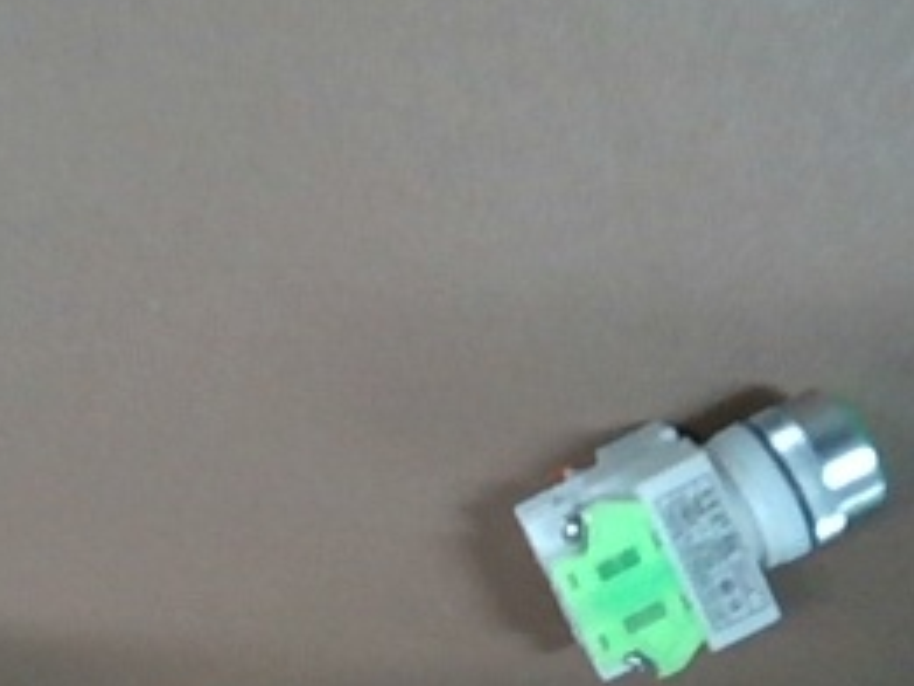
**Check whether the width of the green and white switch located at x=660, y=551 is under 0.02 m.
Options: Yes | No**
No

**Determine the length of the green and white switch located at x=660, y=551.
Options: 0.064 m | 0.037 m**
0.064 m

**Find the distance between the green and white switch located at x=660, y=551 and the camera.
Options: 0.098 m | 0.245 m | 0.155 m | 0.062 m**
0.245 m

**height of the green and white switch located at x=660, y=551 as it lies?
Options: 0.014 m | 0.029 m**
0.029 m

